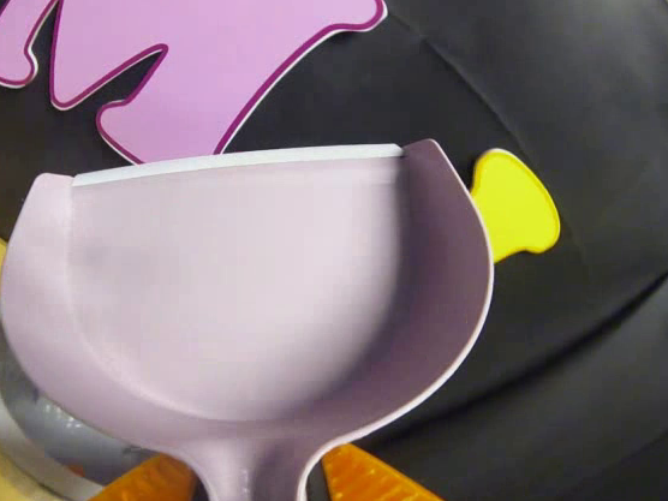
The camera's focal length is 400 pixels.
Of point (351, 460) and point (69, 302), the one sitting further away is point (69, 302).
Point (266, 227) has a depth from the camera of 17.9 cm.
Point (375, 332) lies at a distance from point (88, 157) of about 39.9 cm.
